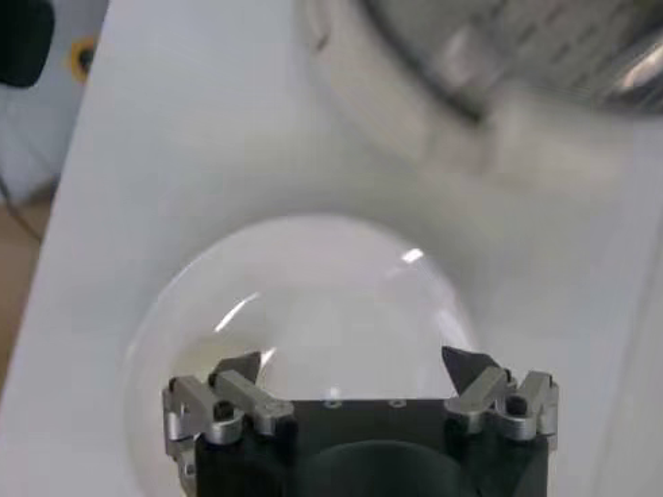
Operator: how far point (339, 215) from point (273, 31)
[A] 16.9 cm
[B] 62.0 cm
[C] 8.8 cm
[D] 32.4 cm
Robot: A
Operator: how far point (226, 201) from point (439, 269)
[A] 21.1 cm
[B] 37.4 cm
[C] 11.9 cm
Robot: A
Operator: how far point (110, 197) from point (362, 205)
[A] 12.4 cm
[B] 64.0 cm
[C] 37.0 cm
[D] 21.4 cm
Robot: D
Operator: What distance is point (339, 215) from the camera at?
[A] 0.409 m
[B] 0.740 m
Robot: A
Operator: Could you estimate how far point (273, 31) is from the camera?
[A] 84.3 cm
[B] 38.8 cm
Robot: B
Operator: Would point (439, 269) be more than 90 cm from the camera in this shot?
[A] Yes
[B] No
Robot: B
